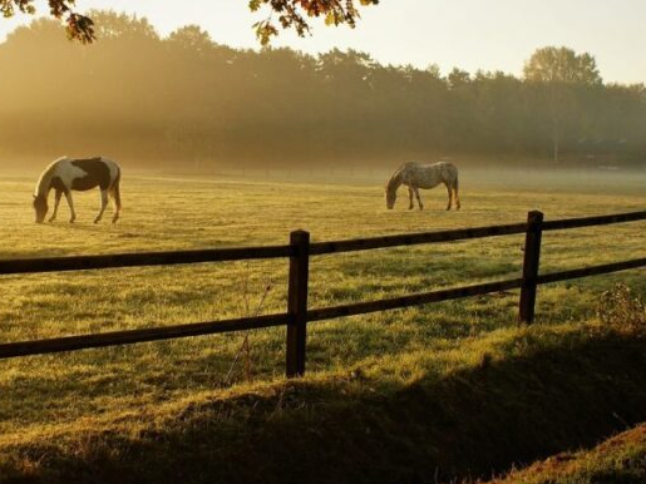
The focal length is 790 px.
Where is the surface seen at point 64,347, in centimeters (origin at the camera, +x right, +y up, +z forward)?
(-177, -73, 536)

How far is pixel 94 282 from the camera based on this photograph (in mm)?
13043

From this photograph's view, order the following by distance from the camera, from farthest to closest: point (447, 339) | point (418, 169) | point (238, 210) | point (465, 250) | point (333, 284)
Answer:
point (418, 169) > point (238, 210) > point (465, 250) > point (333, 284) > point (447, 339)

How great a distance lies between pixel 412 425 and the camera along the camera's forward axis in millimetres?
6561

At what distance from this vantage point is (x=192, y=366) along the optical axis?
326 inches

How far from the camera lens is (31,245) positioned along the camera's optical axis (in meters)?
17.5

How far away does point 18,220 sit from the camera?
76.6 feet

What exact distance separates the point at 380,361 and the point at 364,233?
13290 millimetres

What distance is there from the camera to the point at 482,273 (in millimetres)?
14657

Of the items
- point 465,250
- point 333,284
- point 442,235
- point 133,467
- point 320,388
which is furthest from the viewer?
point 465,250

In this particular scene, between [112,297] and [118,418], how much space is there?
241 inches

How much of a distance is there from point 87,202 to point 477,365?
87.1 feet

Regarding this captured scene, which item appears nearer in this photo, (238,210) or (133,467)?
(133,467)

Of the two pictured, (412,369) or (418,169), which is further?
(418,169)

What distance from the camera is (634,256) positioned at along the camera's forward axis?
17.6 meters

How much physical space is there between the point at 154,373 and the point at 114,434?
248 cm

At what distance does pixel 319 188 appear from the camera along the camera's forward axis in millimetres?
44611

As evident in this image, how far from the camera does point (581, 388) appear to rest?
308 inches

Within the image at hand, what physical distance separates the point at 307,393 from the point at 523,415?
202 cm

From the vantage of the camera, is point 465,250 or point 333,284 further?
point 465,250

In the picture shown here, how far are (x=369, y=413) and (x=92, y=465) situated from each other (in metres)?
2.31

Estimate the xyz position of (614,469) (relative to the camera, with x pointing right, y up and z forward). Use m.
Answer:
(1.93, -1.52, 5.54)

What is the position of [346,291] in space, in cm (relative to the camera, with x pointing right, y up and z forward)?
(35, -77, 1246)
